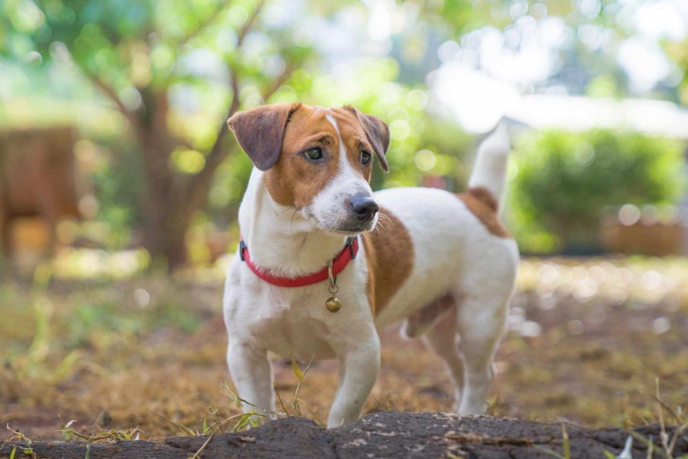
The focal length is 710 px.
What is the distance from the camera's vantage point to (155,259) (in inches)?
350

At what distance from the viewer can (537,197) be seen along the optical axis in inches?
548

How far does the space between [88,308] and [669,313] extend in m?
5.50

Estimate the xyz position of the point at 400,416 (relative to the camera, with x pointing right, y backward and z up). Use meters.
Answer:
(0.16, -1.99, -0.53)

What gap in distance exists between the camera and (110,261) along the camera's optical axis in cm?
804

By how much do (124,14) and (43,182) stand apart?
473 cm

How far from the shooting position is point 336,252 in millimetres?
2727

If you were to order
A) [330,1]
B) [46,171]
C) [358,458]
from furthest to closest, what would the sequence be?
1. [46,171]
2. [330,1]
3. [358,458]

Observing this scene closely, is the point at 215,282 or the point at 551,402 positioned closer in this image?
the point at 551,402

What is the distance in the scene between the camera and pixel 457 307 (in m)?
3.47

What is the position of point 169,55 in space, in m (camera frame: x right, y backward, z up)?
(-2.03, -8.23, 2.03)

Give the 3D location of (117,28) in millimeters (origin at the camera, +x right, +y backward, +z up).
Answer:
(-1962, -6121, 1744)

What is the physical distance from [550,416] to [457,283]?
3.49 feet

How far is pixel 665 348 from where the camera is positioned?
5555 mm

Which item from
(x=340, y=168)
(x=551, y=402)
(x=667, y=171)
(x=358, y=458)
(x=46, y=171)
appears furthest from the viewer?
(x=667, y=171)

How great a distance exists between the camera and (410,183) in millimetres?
10547

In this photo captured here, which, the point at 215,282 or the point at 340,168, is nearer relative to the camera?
the point at 340,168

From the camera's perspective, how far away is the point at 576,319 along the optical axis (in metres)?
6.75

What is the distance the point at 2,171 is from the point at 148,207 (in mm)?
2347

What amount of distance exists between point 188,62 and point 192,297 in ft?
10.2

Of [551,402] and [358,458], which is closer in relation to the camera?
[358,458]

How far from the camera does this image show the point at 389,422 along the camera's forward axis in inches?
76.5

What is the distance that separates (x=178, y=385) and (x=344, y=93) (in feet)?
24.2
